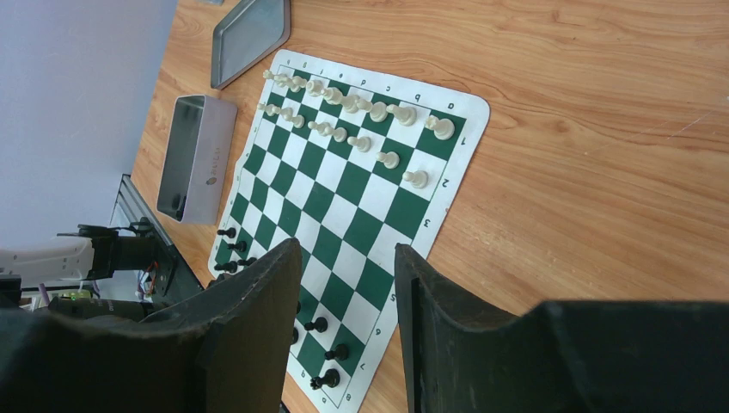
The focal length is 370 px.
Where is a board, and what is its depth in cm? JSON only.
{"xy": [315, 193], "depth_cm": 41.5}
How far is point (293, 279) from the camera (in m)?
0.13
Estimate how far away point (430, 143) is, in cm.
32.2
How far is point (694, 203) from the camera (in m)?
0.20
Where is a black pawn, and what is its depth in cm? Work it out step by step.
Position in the image: (330, 379)
Opposite edges: (311, 380), (339, 376)
Size in the image = √((339 − 311)² + (380 − 376)²) = 28 px
Actual size ≈ 2.8 cm
Depth = focal length × actual size ÷ size in the image = 370 × 2.8 ÷ 28 = 37.0 cm
